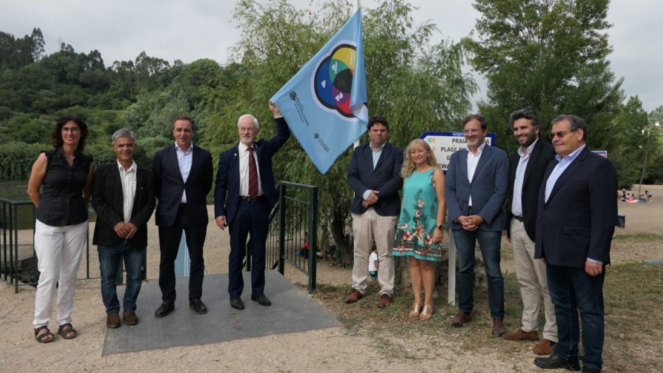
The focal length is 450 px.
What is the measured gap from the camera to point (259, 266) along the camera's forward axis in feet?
14.9

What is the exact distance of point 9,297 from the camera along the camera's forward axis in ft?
17.7

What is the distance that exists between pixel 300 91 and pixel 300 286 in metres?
2.32

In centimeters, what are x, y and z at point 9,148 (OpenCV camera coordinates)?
(-4311, -507, 6066)

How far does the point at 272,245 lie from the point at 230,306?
3062mm

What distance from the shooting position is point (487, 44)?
81.9ft

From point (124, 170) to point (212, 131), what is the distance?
883cm

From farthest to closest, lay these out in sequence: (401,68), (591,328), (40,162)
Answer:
(401,68), (40,162), (591,328)

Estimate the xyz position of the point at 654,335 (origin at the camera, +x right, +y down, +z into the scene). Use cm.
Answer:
(295, 136, 414)

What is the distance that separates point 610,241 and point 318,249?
10771mm

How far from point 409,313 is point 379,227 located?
86cm

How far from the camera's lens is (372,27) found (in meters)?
10.9

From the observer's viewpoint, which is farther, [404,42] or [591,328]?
[404,42]

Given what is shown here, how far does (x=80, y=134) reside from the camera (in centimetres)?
376

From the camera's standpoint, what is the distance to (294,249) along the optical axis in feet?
20.8

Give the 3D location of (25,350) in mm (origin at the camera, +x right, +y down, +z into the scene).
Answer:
(-2432, 1307, 3598)

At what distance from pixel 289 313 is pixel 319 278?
6.40 m

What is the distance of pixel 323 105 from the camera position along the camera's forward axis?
4.87 metres

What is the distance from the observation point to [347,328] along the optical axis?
4.03 m

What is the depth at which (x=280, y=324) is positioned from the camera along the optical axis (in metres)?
4.08

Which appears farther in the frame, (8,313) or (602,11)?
(602,11)

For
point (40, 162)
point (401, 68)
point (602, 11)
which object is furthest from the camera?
point (602, 11)

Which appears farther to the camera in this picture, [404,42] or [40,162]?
[404,42]
